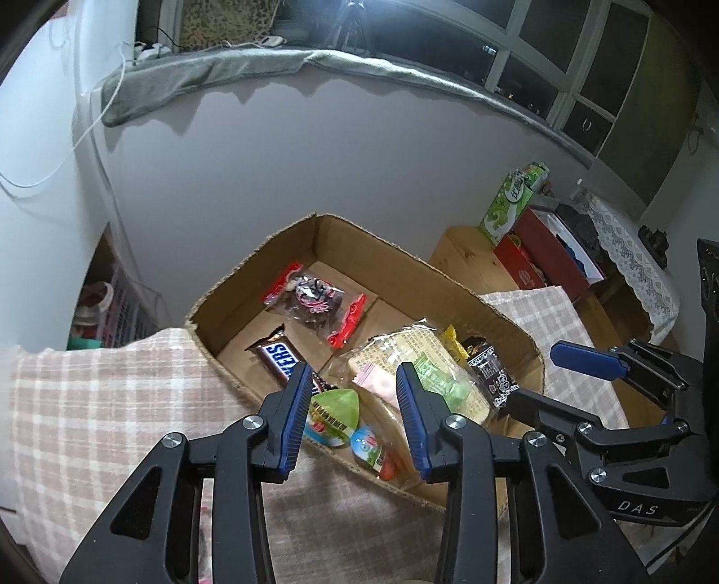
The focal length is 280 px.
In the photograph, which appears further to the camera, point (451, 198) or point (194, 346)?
point (451, 198)

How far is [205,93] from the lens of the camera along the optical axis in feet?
1.119

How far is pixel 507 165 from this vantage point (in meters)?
0.681

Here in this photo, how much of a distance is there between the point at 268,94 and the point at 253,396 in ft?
1.665

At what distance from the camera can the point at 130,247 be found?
528 millimetres

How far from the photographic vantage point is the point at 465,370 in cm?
21.0

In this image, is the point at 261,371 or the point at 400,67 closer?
the point at 261,371

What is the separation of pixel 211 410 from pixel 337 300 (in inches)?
5.60

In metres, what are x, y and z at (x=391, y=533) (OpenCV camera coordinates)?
(0.029, 0.182, 0.156)

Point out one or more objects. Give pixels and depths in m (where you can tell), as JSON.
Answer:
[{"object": "black packet", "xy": [490, 378], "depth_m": 0.200}, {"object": "red-ended clear packet", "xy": [310, 297]}, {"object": "open cardboard box", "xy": [373, 252], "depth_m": 0.260}, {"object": "pink packet", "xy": [378, 382], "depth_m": 0.196}]

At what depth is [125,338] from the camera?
0.551 meters

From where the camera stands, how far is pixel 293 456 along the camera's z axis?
75 millimetres

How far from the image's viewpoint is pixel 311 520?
0.154 metres

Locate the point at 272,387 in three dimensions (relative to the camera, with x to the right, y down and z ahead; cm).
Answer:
(-6.5, 7.1, 20.6)

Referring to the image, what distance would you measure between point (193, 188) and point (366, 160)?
39.3 cm

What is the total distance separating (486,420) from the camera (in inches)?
7.42

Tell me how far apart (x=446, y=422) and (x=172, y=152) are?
60.9 centimetres

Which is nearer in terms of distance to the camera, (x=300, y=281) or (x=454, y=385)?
(x=454, y=385)
